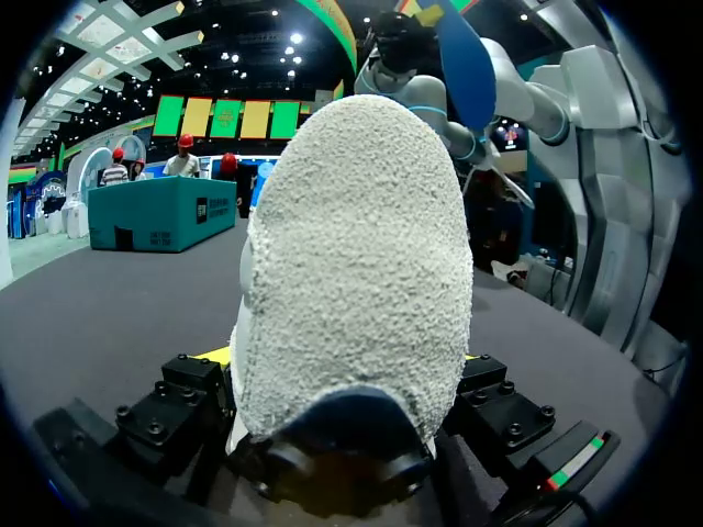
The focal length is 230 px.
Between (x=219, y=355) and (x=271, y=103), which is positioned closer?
(x=219, y=355)

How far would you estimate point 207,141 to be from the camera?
4.502 m

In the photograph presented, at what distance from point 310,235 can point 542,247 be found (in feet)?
4.841

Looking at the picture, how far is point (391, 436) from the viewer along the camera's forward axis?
41mm

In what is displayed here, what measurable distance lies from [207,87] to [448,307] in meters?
6.889

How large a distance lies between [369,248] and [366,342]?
2.0 cm

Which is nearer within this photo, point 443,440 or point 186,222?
point 443,440

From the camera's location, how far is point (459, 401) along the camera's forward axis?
0.060 meters

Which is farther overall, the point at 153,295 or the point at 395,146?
the point at 153,295

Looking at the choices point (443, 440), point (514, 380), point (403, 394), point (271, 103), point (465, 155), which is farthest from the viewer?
point (271, 103)

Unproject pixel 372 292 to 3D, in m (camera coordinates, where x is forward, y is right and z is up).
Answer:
(0.049, 0.006, -0.006)

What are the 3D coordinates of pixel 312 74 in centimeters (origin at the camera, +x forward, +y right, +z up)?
(462.5, -82.9, 500.4)

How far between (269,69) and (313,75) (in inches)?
46.95

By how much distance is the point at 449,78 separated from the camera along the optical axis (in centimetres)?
21.6

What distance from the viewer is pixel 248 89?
431.4 centimetres

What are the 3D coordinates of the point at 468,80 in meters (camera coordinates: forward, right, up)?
(0.199, 0.162, 0.237)

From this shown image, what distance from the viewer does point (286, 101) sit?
188.51 inches

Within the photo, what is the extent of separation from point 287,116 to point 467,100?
6130 mm

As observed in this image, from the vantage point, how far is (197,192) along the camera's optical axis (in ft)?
1.283

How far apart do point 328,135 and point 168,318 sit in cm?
20.5

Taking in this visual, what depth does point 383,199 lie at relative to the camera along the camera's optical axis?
52mm

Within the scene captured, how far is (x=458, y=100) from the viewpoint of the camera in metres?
0.221

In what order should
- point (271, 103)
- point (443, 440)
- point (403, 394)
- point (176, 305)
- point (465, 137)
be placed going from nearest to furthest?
point (403, 394)
point (443, 440)
point (176, 305)
point (465, 137)
point (271, 103)
